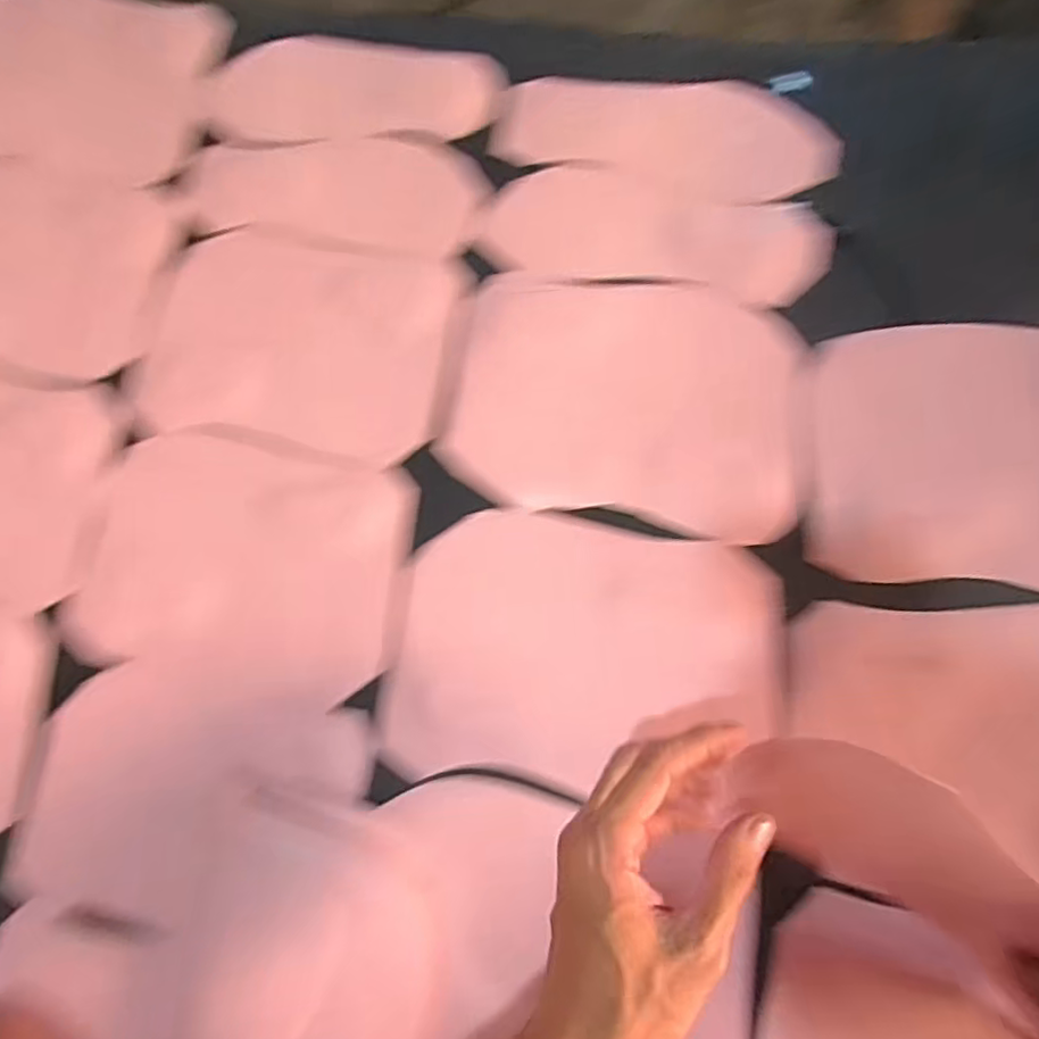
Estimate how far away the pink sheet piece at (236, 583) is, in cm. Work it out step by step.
Opposite edges: (93, 535), (392, 603)
Real span ≈ 23.3 cm
Span in the image = √((392 - 93)² + (603 - 535)²) = 307 px
Focal length ≈ 680 px
Depth = focal length · real span / span in the image = 680 · 23.3 / 307 = 51.6 cm
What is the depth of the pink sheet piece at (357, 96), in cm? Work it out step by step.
Opposite edges: (210, 90), (505, 90)
Real span ≈ 25.2 cm
Span in the image = 505 - 210 = 295 px
Depth = focal length · real span / span in the image = 680 · 25.2 / 295 = 58.1 cm
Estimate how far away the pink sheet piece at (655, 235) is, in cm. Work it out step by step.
Opposite edges: (485, 217), (829, 263)
Real span ≈ 27.0 cm
Span in the image = √((829 - 485)² + (263 - 217)²) = 347 px
Depth = focal length · real span / span in the image = 680 · 27.0 / 347 = 52.9 cm
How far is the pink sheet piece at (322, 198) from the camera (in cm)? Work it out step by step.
Opposite edges: (189, 172), (482, 204)
Real span ≈ 24.6 cm
Span in the image = √((482 - 189)² + (204 - 172)²) = 295 px
Depth = focal length · real span / span in the image = 680 · 24.6 / 295 = 56.7 cm
